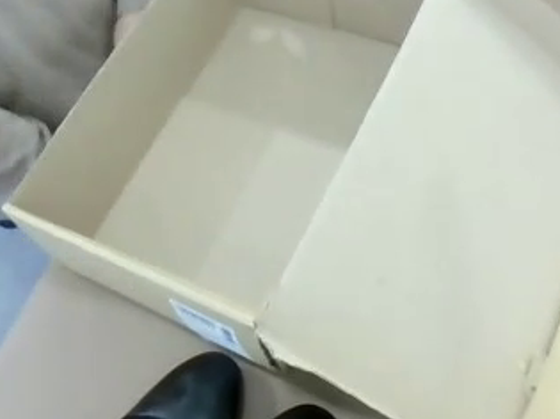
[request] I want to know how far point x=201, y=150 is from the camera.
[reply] 57.8 centimeters
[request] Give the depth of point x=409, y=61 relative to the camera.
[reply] 44.7 centimeters
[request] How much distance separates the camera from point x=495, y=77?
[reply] 47.6 centimeters
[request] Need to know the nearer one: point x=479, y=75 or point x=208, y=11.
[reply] point x=479, y=75
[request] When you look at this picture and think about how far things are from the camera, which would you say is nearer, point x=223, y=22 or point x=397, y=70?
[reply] point x=397, y=70
